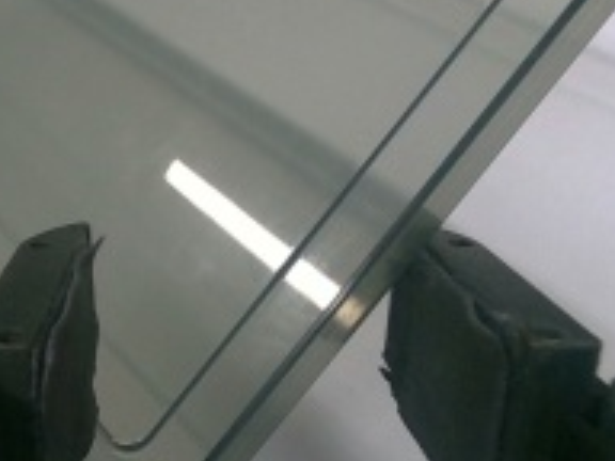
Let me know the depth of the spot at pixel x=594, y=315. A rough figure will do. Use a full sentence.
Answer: In camera coordinates, the spot at pixel x=594, y=315 has a depth of 15 cm.
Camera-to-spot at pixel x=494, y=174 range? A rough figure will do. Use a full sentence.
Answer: The depth of the spot at pixel x=494, y=174 is 17 cm.
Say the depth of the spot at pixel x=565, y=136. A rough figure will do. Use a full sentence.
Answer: In this image, the depth of the spot at pixel x=565, y=136 is roughly 18 cm.
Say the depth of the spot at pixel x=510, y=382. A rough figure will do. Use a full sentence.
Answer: The spot at pixel x=510, y=382 is at a depth of 7 cm.
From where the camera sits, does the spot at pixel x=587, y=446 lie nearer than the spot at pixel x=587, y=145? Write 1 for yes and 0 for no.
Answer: 1
